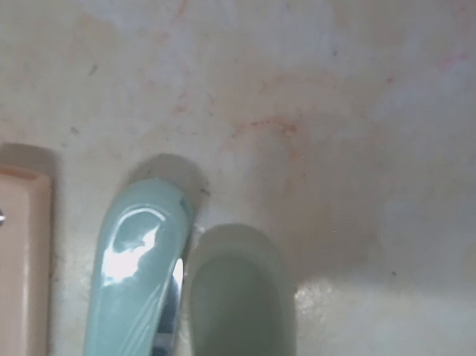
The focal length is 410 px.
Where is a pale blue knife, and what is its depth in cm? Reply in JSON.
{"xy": [133, 317], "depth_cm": 11.3}
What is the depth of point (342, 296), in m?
0.12
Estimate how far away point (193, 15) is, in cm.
10.1
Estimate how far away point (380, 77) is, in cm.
10.1
